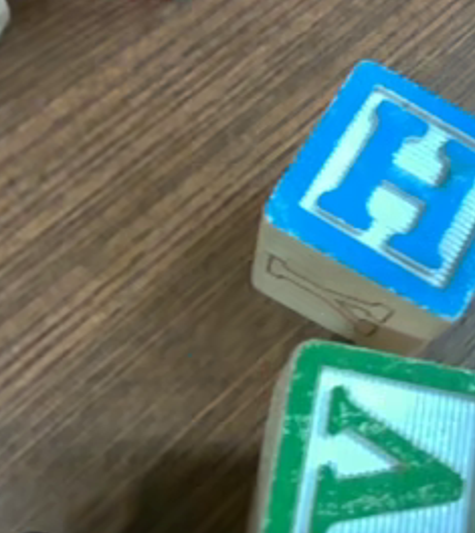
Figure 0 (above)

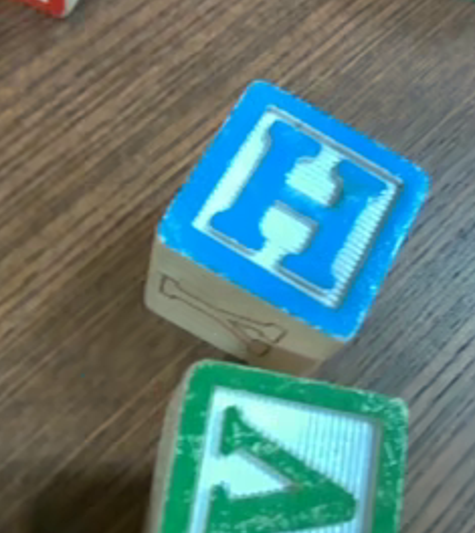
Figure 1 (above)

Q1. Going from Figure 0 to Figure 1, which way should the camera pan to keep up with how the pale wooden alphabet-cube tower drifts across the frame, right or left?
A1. left

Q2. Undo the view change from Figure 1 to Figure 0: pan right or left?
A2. right

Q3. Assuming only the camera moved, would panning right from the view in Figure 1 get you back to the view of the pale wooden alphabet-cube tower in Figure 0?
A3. no

